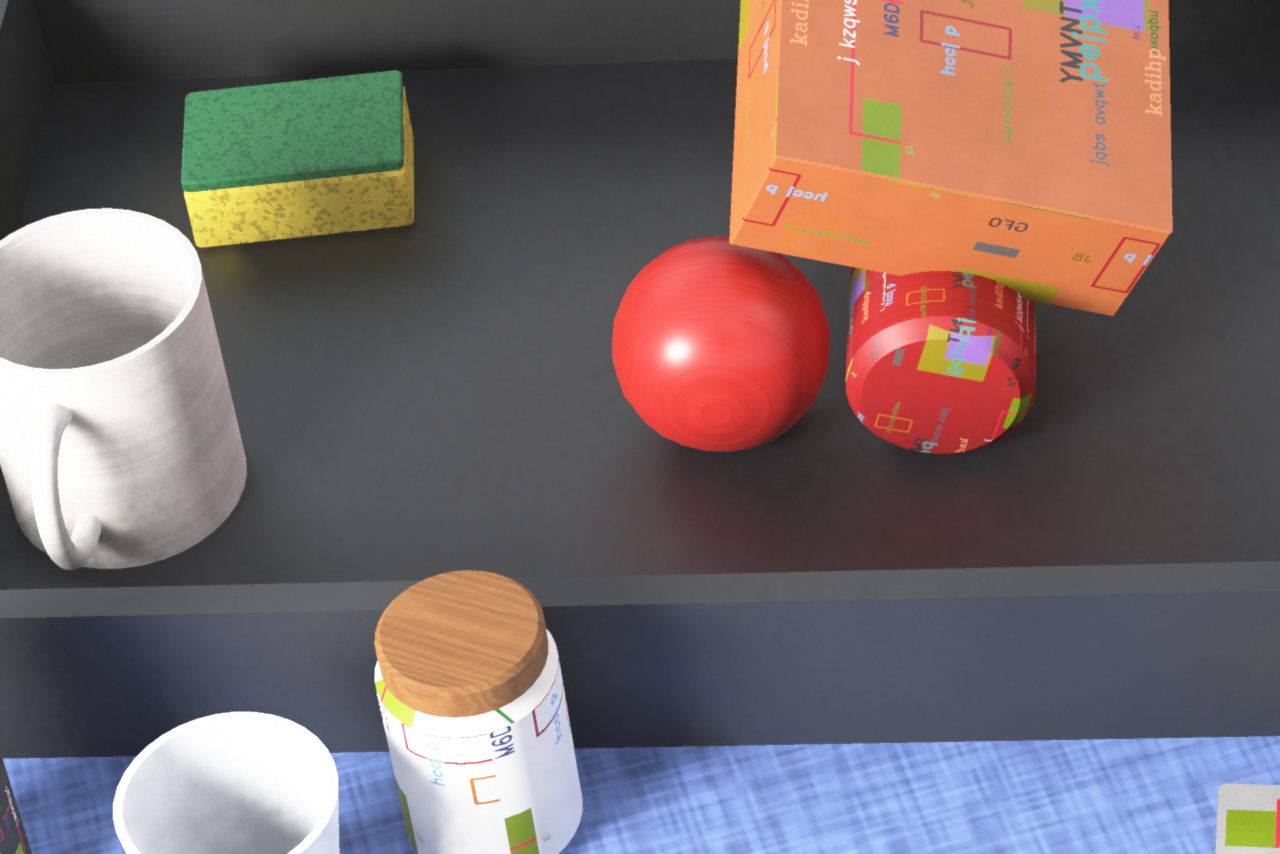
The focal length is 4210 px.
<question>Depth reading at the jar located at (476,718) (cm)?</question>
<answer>Looks like 142 centimeters.</answer>
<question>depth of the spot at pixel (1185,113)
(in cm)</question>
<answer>About 173 centimeters.</answer>
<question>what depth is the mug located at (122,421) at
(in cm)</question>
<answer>That's 156 centimeters.</answer>
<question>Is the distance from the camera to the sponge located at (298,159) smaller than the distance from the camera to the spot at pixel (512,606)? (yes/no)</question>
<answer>no</answer>
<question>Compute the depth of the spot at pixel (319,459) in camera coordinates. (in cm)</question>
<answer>I'd say 164 centimeters.</answer>
